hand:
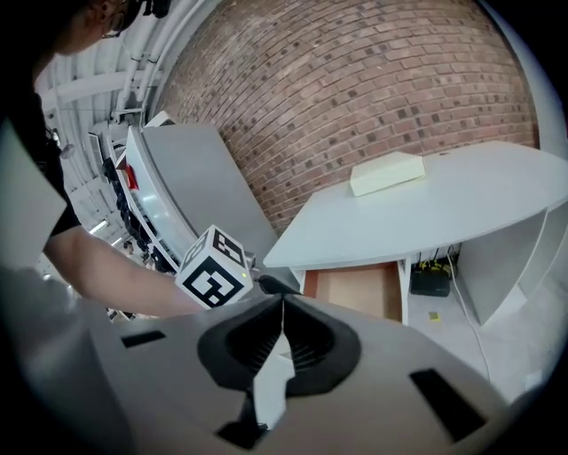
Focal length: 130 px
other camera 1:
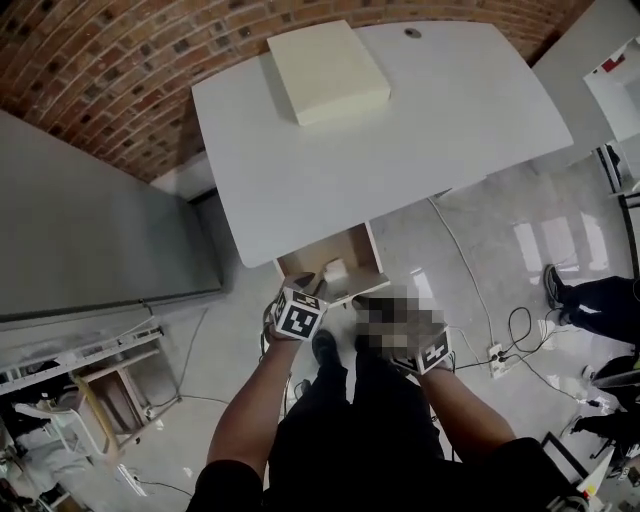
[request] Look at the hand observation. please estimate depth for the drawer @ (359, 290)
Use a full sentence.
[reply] The drawer @ (359, 290) appears at a camera distance of 37.8 centimeters.
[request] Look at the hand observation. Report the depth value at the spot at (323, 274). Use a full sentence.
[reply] The spot at (323, 274) has a depth from the camera of 48.4 centimeters.
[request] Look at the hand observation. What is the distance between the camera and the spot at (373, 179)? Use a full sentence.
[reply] Relative to the camera, the spot at (373, 179) sits at a depth of 36.3 centimeters.
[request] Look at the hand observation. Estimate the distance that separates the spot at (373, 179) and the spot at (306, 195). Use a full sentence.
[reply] A straight line from the spot at (373, 179) to the spot at (306, 195) would be 48.9 centimeters long.
